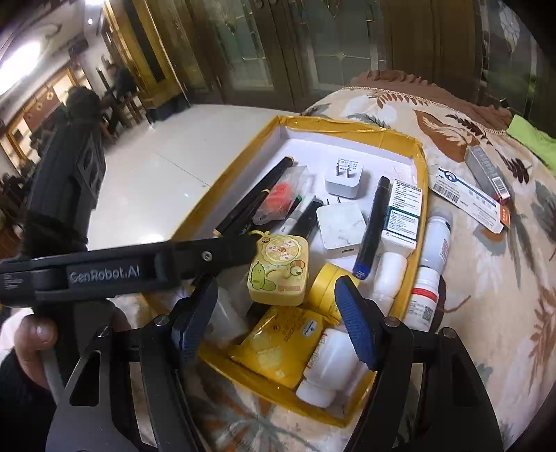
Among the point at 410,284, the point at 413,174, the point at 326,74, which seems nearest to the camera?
the point at 410,284

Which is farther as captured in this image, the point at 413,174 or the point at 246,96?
the point at 246,96

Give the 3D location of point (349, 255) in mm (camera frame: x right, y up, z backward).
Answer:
(71, -27, -200)

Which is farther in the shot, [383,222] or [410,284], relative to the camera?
[383,222]

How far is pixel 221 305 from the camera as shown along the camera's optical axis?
17.2 centimetres

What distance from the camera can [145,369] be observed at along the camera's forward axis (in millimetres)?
48

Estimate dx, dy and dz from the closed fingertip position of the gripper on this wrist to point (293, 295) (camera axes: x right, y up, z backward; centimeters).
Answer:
(1.1, -1.2, -2.2)

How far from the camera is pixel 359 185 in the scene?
8.90 inches

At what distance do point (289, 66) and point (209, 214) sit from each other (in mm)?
1269

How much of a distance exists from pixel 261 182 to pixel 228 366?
208 mm

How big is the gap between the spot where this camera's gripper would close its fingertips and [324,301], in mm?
48

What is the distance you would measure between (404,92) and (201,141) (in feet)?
4.526

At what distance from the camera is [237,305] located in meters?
0.185

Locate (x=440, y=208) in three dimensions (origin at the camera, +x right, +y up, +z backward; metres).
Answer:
(0.175, 0.020, -0.179)

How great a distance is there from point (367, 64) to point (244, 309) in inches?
44.62

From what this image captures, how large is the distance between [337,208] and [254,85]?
157.9 cm

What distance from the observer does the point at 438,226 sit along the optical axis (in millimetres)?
165

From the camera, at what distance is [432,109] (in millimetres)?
315

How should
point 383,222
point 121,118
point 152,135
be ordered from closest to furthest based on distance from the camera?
point 383,222 → point 152,135 → point 121,118

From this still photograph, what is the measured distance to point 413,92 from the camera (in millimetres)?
365

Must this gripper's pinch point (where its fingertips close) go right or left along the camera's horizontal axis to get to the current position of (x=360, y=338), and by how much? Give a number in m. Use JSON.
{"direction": "right", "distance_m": 0.034}

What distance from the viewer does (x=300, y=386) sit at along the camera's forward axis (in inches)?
5.07

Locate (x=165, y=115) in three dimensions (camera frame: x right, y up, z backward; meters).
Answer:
(-1.334, 1.359, -2.099)

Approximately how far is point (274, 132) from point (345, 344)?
29.3cm

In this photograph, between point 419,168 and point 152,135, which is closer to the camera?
point 419,168

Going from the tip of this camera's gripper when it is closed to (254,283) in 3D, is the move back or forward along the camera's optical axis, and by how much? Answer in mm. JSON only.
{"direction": "forward", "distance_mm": 29}

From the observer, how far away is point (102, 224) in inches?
48.80
